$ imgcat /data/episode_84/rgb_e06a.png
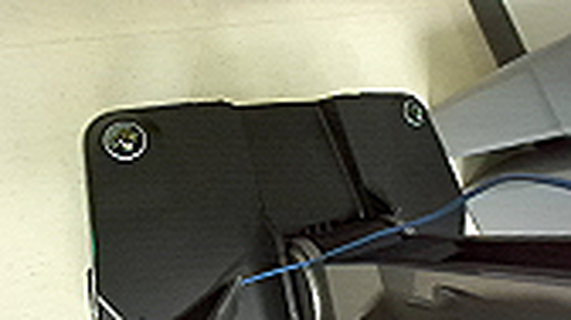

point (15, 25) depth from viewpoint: 68 cm
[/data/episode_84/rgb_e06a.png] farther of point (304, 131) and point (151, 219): point (304, 131)
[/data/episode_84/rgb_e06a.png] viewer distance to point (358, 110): 59 cm
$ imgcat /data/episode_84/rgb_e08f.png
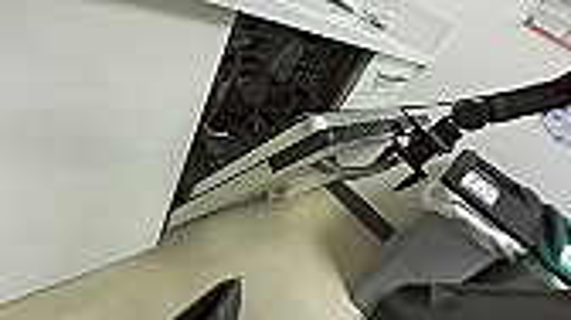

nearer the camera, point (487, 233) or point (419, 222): point (487, 233)
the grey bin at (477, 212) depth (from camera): 85 cm
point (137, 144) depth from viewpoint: 64 cm
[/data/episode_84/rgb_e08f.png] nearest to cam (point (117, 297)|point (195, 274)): point (117, 297)
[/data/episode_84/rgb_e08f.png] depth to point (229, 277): 111 cm
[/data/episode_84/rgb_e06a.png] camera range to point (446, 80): 115 cm
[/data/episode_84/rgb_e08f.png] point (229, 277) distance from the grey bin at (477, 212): 83 cm
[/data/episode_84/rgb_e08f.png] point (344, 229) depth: 163 cm
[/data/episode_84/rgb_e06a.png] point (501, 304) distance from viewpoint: 20 cm
